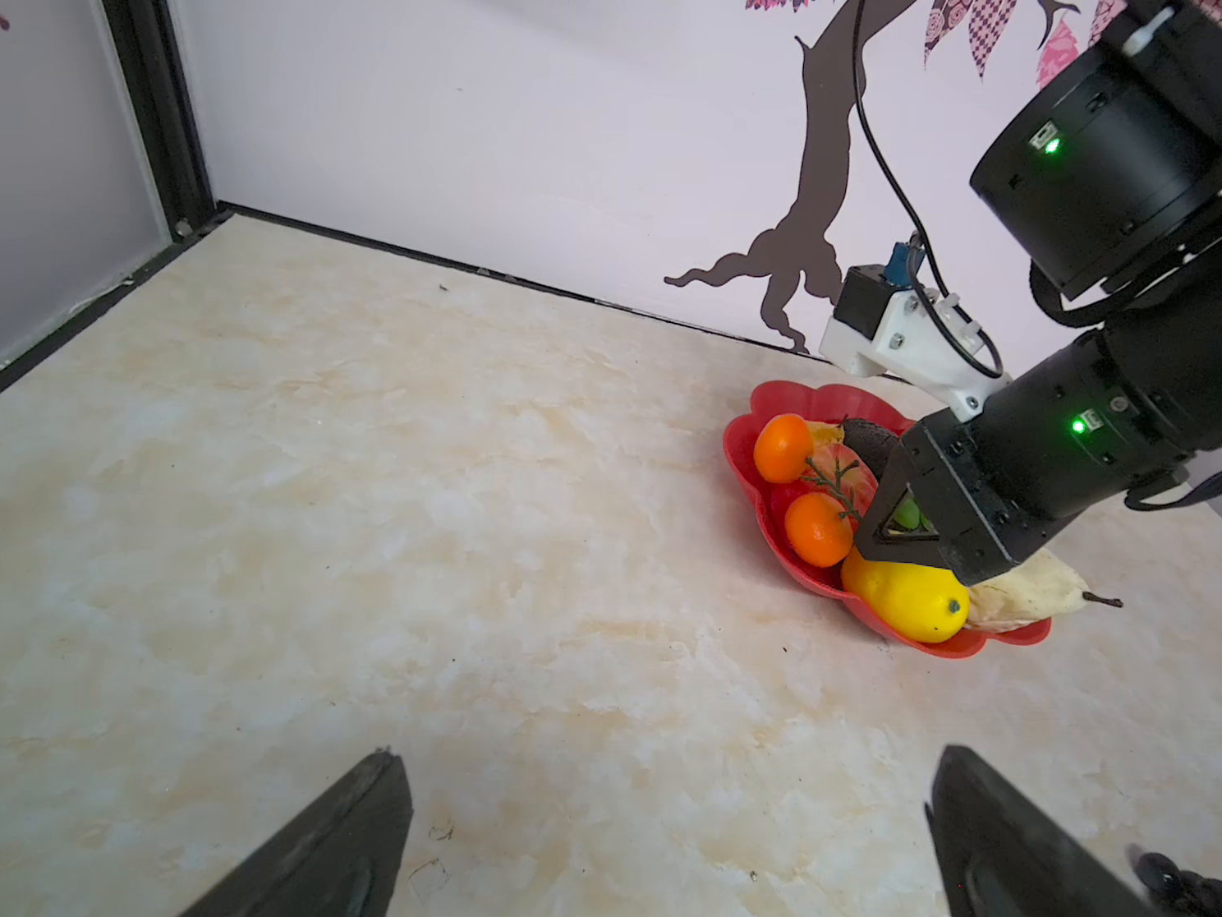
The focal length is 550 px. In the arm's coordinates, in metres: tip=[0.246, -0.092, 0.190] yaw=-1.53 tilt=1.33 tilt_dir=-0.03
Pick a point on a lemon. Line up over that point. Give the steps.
Lemon: at (920, 601)
Going straight down, the gripper lands: below the picture
Gap right in the picture ≈ 0.186 m
Gap up in the picture ≈ 0.156 m
Picture right, in the arm's axes = (cos(yaw), sin(yaw)) = (cos(-1.53), sin(-1.53)) = (0.041, -0.999)
Picture up, in the arm's axes = (-sin(yaw), cos(yaw)) = (0.999, 0.041)
Move = gap right * picture right + gap up * picture up = 0.186 * (0.041, -0.999) + 0.156 * (0.999, 0.041) = (0.163, -0.179) m
Target = tip + move = (0.246, -0.092) + (0.163, -0.179) = (0.409, -0.271) m
Length of the move = sqrt(0.163^2 + (-0.179)^2) = 0.242 m
Lined up before moving (within 0.02 m)? 0.242 >= 0.02, so no
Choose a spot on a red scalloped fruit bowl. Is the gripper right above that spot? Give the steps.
Red scalloped fruit bowl: at (838, 402)
Going straight down, the gripper lands: below the picture
Gap right in the picture ≈ 0.198 m
Gap up in the picture ≈ 0.367 m
Picture right, in the arm's axes = (cos(yaw), sin(yaw)) = (cos(-1.53), sin(-1.53)) = (0.041, -0.999)
Picture up, in the arm's axes = (-sin(yaw), cos(yaw)) = (0.999, 0.041)
Move = gap right * picture right + gap up * picture up = 0.198 * (0.041, -0.999) + 0.367 * (0.999, 0.041) = (0.375, -0.183) m
Target = tip + move = (0.246, -0.092) + (0.375, -0.183) = (0.621, -0.275) m
Length of the move = sqrt(0.375^2 + (-0.183)^2) = 0.417 m
Lined up (within 0.02 m)? 0.417 >= 0.02, so no
